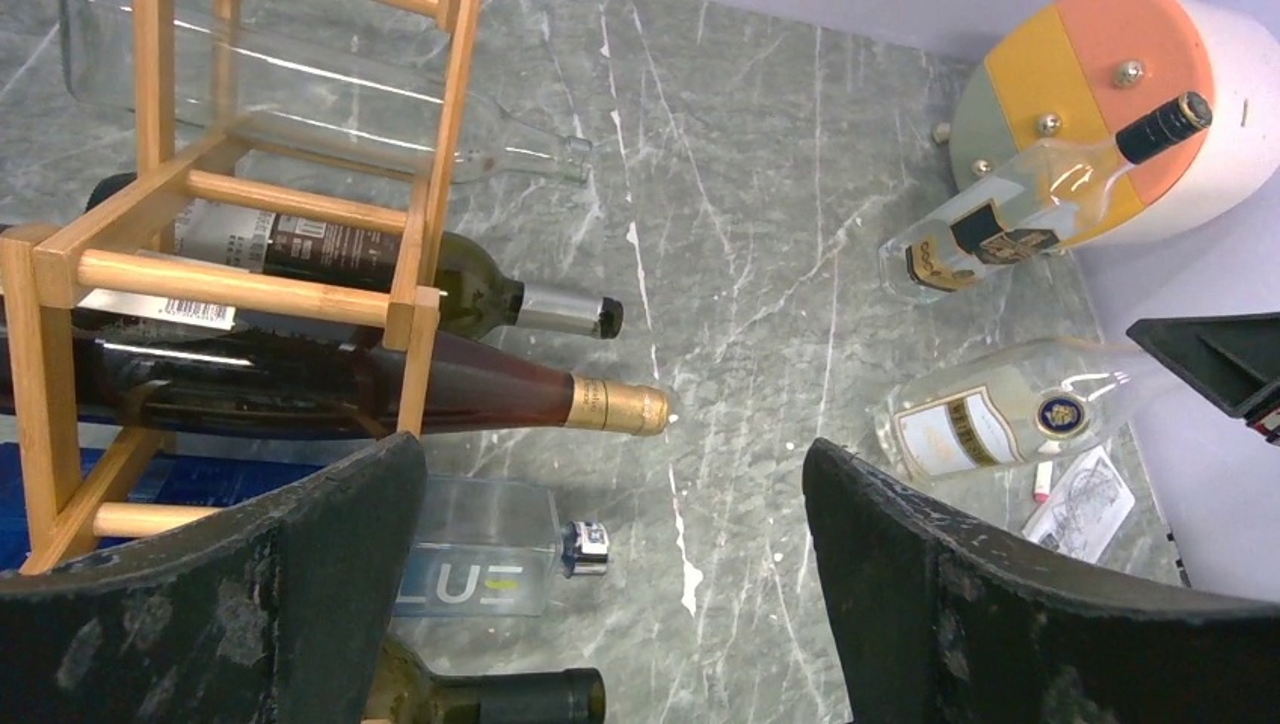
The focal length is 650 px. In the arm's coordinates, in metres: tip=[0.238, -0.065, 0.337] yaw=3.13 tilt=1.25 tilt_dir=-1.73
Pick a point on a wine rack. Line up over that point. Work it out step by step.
Wine rack: at (73, 260)
Going straight down, the gripper lands at: (460, 527)
Gap right in the picture ≈ -0.146 m
Gap up in the picture ≈ 0.064 m
Picture right, in the arm's axes = (cos(yaw), sin(yaw)) = (cos(3.13), sin(3.13)) = (-1.000, 0.012)
Picture up, in the arm's axes = (-sin(yaw), cos(yaw)) = (-0.012, -1.000)
Move = gap right · picture right + gap up · picture up = -0.146 · (-1.000, 0.012) + 0.064 · (-0.012, -1.000) = (0.145, -0.066) m
Goal = tip + move = (0.238, -0.065) + (0.145, -0.066) = (0.383, -0.131) m
Length of the move = √(0.145² + (-0.066)²) = 0.159 m
Lined up already (within 0.02 m)? 0.159 ≥ 0.02, so no
